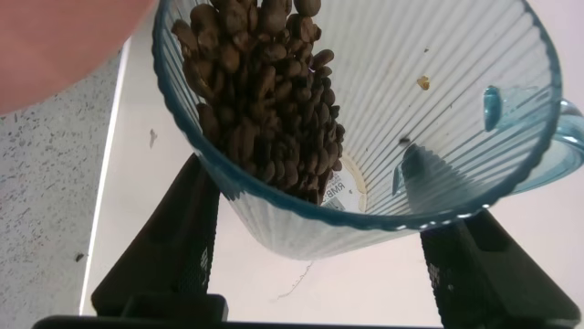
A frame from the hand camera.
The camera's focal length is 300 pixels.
Is the distance from the camera to the spot at (338, 306) smaller than the distance from the camera to the spot at (25, 156)? Answer in JSON.
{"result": false}

Is the gap between the camera and the spot at (125, 92) smaller than 20 inches? Answer in JSON.
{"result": true}

Nearer to camera: the spot at (547, 282), or the spot at (335, 281)? Answer in JSON.
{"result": "spot at (547, 282)"}

farther from camera: the spot at (78, 275) or the spot at (142, 54)? Answer in JSON.
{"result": "spot at (78, 275)"}

